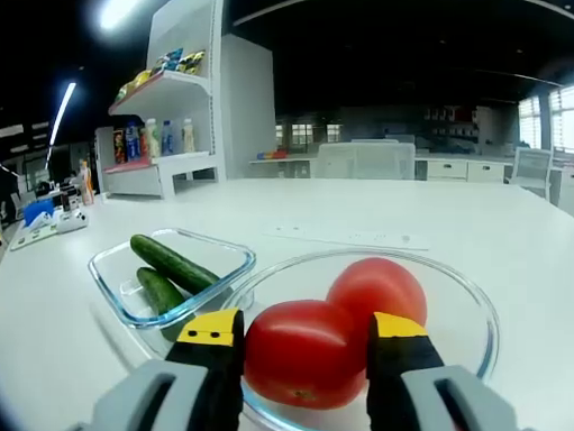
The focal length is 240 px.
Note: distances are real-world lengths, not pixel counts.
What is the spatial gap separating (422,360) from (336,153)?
1043mm

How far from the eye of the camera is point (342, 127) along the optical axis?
346.4 cm

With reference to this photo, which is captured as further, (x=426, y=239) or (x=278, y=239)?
(x=278, y=239)

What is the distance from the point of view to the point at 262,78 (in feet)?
10.561

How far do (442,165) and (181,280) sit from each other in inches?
88.43

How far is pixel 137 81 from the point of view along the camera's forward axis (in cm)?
92.6

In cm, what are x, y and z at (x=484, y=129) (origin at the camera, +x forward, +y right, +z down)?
(252.3, 303.6, -128.7)

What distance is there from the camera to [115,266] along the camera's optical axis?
32.5 centimetres

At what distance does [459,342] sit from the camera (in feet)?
0.447

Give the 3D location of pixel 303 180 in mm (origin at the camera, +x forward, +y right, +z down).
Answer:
(1032, 74, -156)

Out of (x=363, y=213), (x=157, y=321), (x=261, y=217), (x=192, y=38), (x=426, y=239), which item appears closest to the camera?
(x=157, y=321)

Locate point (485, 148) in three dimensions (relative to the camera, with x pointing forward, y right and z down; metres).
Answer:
(2.594, 3.061, -0.990)

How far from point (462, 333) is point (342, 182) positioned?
0.808 metres

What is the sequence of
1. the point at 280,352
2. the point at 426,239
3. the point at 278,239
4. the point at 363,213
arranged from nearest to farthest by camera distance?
the point at 280,352
the point at 426,239
the point at 278,239
the point at 363,213

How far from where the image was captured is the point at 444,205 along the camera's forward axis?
1.631 feet

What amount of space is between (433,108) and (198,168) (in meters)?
3.445

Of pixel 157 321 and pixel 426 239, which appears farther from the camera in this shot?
pixel 426 239

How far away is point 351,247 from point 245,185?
0.745m

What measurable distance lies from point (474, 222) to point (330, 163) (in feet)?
2.500

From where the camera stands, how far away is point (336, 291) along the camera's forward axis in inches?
6.00

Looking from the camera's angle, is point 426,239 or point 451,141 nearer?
point 426,239

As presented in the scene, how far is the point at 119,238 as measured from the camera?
1.498 feet

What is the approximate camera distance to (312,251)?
35.2 centimetres
